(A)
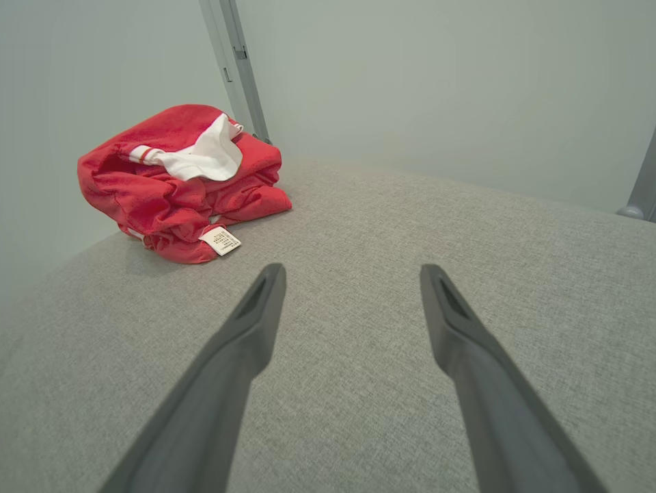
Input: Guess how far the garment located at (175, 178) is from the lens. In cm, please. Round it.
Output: The depth is 33 centimeters.
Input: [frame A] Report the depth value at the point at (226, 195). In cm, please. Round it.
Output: Approximately 36 centimeters.
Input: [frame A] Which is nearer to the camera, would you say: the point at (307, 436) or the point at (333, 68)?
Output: The point at (307, 436).
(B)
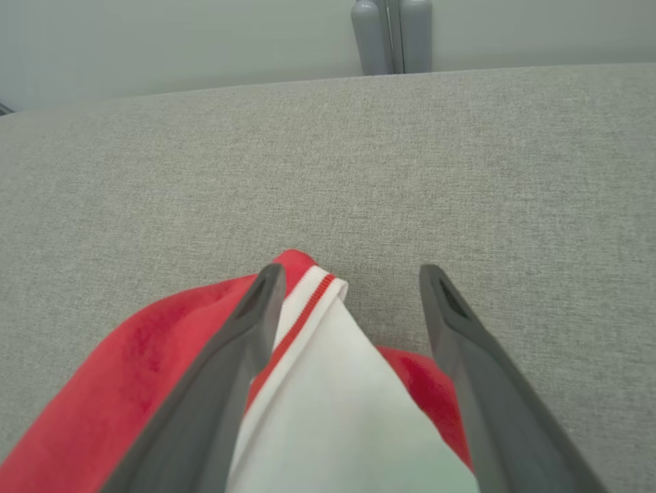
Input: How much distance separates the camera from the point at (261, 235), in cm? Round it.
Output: Around 21 centimeters.
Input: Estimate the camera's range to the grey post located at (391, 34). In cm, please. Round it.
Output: 47 centimeters.
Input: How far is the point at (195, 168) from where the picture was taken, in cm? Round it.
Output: 24 centimeters or so.
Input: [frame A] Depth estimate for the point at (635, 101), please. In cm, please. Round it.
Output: The camera is 45 centimeters from the point at (635, 101).
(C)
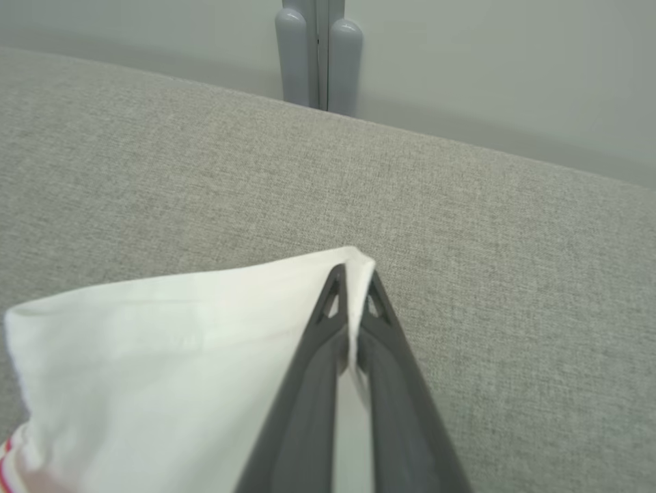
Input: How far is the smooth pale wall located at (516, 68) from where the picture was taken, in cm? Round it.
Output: I'd say 36 centimeters.
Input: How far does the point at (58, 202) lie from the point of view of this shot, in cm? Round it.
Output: I'd say 15 centimeters.
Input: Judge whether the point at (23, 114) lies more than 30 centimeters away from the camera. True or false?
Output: False
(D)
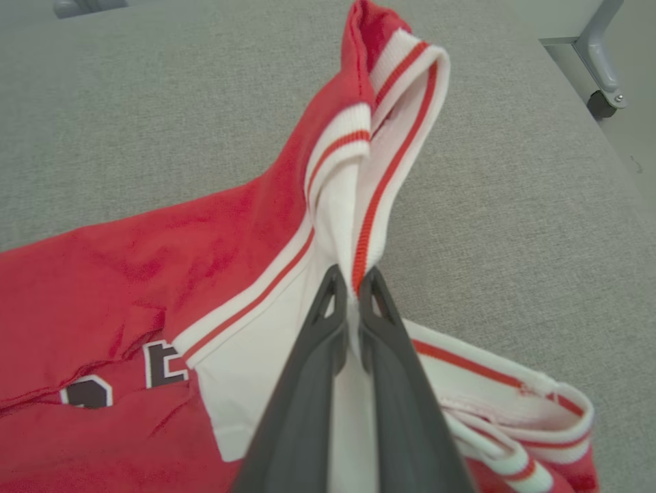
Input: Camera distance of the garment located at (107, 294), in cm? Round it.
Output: It's about 18 centimeters away.
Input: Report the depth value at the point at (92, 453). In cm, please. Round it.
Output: 16 centimeters.
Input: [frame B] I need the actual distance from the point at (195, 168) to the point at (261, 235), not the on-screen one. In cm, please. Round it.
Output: roughly 8 centimeters
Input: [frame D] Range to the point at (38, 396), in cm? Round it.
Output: Maybe 17 centimeters.
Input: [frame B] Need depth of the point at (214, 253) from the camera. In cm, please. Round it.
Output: Looks like 21 centimeters.
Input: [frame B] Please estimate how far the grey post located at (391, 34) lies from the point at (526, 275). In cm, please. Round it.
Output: Close to 45 centimeters.
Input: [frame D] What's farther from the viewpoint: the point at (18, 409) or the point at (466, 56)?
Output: The point at (466, 56) is further away.
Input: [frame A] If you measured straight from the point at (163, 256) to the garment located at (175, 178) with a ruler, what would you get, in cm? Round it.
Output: It comes to 8 centimeters.
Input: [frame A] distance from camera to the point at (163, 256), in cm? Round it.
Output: Roughly 35 centimeters.
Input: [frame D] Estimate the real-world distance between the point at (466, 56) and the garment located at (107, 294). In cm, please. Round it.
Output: Straight line: 32 centimeters.
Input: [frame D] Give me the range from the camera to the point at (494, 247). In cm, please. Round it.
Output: 21 centimeters.
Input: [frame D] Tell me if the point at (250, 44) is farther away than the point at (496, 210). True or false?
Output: True
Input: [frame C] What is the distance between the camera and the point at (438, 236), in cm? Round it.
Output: Approximately 15 centimeters.
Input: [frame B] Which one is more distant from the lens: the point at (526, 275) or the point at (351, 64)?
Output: The point at (351, 64) is more distant.
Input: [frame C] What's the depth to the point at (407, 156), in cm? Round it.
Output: Around 17 centimeters.
